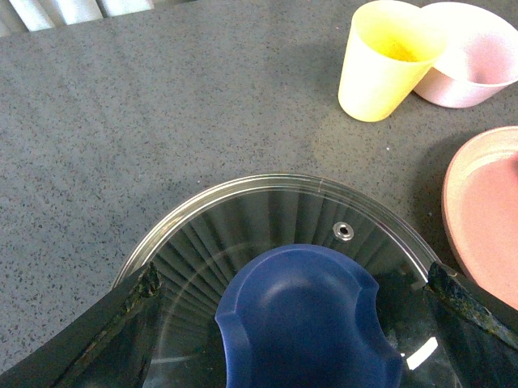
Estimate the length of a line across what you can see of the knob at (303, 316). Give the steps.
Actual size ≈ 5.1 cm
Endpoints: (215, 316), (376, 316)
Apparent size = 376 - 215 = 161 px
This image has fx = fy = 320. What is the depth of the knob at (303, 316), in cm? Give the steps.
Depth = focal length * actual size / apparent size = 320 * 5.1 / 161 = 10.1 cm
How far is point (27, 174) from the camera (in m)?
0.274
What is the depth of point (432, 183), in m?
0.290
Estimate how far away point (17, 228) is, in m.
0.251
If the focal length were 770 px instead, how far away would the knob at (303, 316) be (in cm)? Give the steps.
Depth = focal length * actual size / apparent size = 770 * 5.1 / 161 = 24.4 cm
